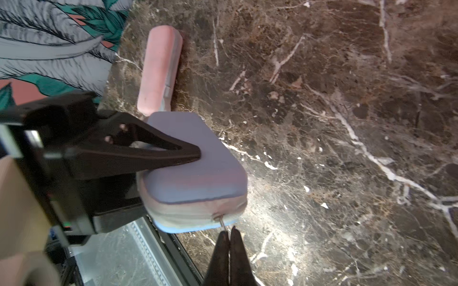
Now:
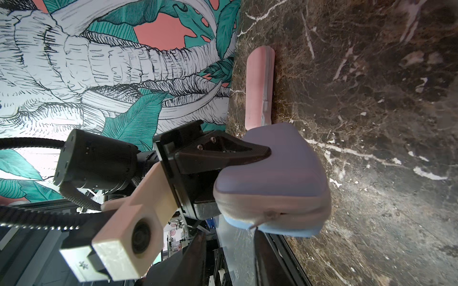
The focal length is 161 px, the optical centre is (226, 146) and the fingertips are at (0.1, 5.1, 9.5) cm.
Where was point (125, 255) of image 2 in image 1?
out of view
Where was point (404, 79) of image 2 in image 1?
[268, 106]
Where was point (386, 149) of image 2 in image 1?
[254, 149]
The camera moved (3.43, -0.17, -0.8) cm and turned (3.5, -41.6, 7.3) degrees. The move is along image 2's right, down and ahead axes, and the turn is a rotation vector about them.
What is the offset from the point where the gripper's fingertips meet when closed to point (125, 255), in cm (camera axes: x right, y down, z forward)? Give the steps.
In image 1: out of view, so can't triangulate
Depth by eye: about 9.1 cm
Right of the camera: about -5.8 cm
Down from the camera: about 5.7 cm
From the fingertips = (right, down, depth) - fingertips = (-5.8, 5.7, 9.1) - (0.1, 5.1, 9.5) = (-5.9, 0.6, -0.4) cm
Would the fingertips close on that exact spot? no
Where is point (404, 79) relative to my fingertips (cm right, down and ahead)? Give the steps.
In image 1: (268, 106)
Lens distortion: small
With the camera's turn undone = (268, 106) rotated by (-3.5, 41.6, -7.3) degrees = (450, 73)
Shift in x = 450 - 404 = 46 px
Pixels from centre = 450 - 226 = 224 px
Depth = (focal length * move right - pixels from centre * move ahead) / shift = (161 * 3.43 - 224 * (-0.8)) / 46 = (552.23 - (-179.2)) / 46 = 731.43 / 46 = 15.9 cm
Right of the camera: about 17.7 cm
Down from the camera: about -6.2 cm
From the fingertips = (right, down, depth) - fingertips = (17.7, -6.2, 15.9) - (0.1, 5.1, 9.5) = (17.6, -11.3, 6.4) cm
Would the fingertips close on that exact spot? no
